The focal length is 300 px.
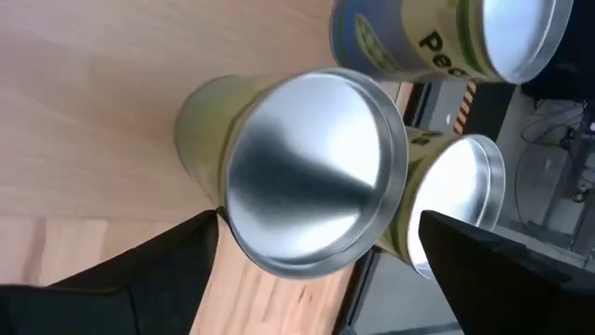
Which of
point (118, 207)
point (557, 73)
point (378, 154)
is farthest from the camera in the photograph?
point (557, 73)

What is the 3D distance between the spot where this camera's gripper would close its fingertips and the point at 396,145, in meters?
0.038

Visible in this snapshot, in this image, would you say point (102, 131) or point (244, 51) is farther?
point (244, 51)

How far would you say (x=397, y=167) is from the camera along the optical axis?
0.114 m

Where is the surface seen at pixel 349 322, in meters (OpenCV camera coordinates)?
(0.083, 0.240, 0.471)

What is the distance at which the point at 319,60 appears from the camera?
196 mm

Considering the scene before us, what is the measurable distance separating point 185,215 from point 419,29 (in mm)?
157

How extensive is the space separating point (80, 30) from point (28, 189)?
0.251 feet

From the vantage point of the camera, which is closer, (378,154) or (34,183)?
(378,154)

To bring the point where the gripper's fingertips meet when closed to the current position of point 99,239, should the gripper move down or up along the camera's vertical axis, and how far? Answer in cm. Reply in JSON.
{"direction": "down", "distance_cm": 4.9}

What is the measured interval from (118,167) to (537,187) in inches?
120.54

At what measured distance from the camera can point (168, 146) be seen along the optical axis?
163 millimetres

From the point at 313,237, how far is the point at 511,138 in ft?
8.483

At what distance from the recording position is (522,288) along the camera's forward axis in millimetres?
65

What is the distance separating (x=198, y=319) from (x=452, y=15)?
0.385 meters

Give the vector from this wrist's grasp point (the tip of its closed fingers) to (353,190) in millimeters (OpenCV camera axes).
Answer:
(10, -11, 1)

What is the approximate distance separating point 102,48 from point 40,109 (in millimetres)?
38

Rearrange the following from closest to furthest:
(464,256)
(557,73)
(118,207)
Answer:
(464,256) < (118,207) < (557,73)

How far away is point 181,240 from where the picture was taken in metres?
0.078

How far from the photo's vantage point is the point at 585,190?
2107mm

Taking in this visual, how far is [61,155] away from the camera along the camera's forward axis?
14.1 centimetres

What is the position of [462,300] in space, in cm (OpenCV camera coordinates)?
(4.7, 3.7, 8.5)

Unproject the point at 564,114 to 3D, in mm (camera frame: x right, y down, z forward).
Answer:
(2165, -441, 2408)

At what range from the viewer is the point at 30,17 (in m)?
0.125

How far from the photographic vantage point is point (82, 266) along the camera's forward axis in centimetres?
28.6

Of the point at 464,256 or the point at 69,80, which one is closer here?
the point at 464,256

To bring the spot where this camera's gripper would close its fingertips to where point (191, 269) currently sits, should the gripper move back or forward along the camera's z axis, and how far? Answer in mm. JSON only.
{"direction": "back", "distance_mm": 26}
